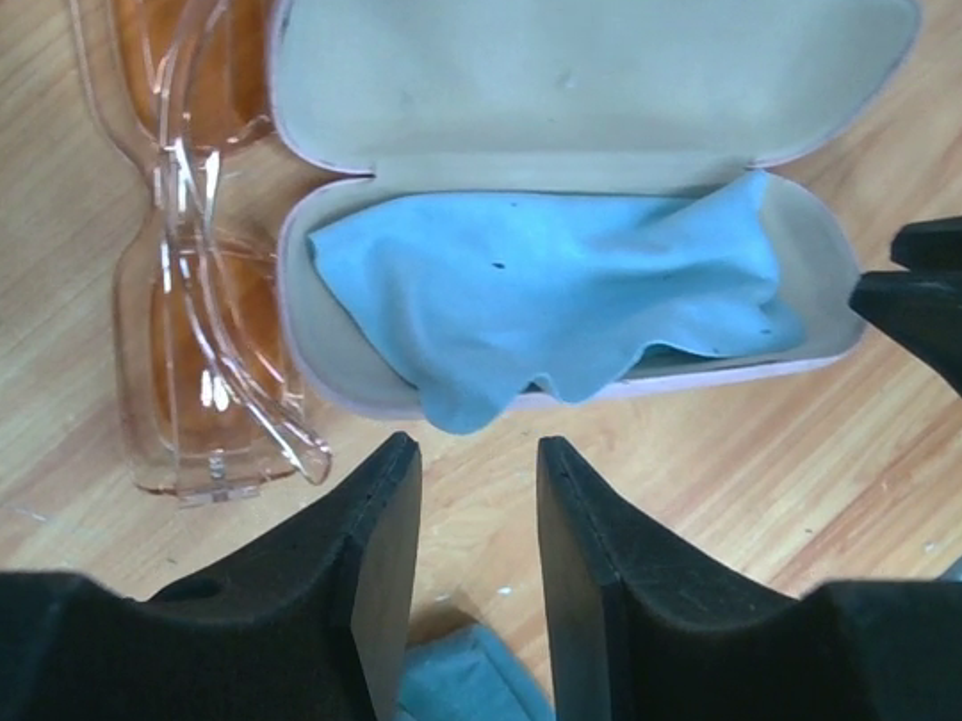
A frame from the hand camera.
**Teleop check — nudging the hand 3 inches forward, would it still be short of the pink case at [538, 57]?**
yes

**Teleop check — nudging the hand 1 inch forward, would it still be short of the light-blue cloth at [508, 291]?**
yes

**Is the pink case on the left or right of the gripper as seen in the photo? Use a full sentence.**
Relative to the end effector, the pink case falls on the right.

